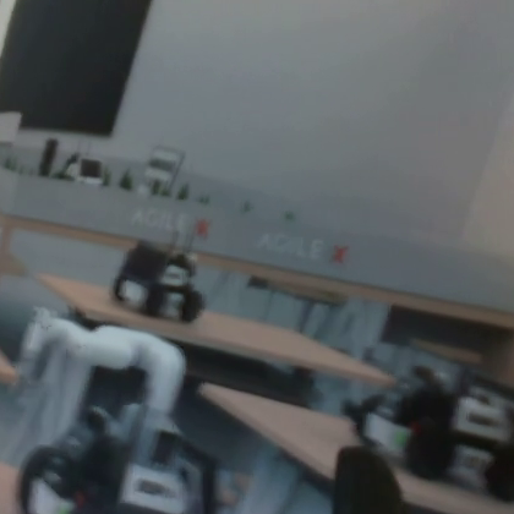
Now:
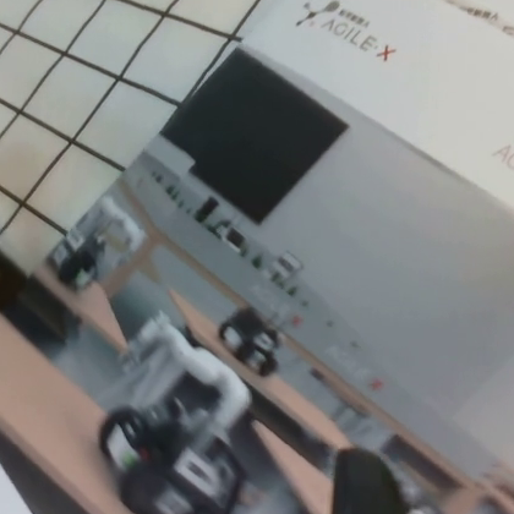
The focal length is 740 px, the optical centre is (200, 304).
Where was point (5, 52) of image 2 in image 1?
out of view
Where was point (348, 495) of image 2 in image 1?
on the gripper
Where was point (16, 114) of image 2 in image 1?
out of view
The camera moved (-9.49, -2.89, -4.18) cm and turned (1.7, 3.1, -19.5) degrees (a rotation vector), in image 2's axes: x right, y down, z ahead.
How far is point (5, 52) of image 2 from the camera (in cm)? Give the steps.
Match in image 1: out of view, so can't triangulate
Estimated depth ≈ 42.9 cm
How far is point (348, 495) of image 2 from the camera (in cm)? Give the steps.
Match in image 1: it moves with the camera, so can't triangulate
Estimated depth ≈ 9.9 cm
